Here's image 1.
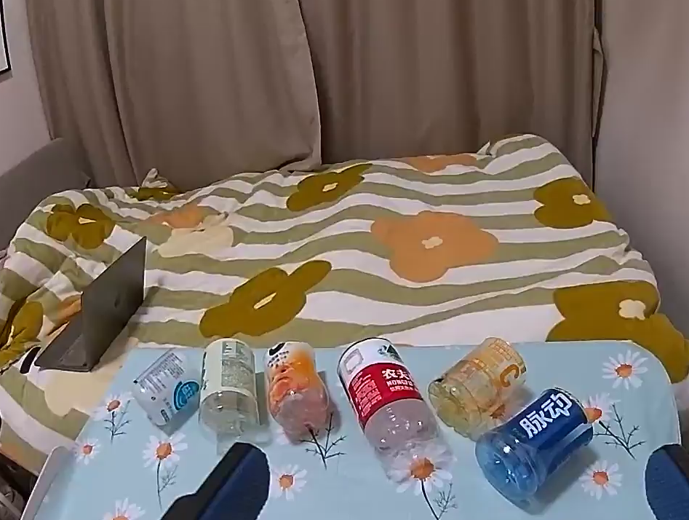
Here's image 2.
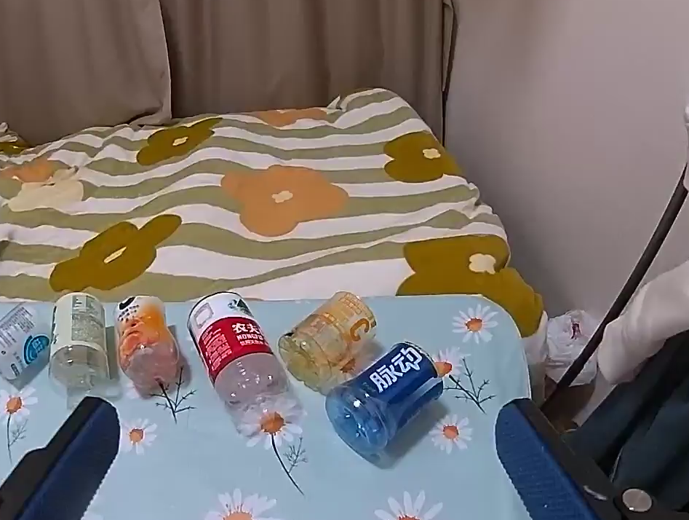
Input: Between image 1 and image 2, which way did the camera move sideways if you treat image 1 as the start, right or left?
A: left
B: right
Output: B: right
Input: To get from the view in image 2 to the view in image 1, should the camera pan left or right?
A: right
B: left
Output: B: left
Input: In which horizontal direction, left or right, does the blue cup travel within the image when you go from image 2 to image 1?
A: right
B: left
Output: A: right
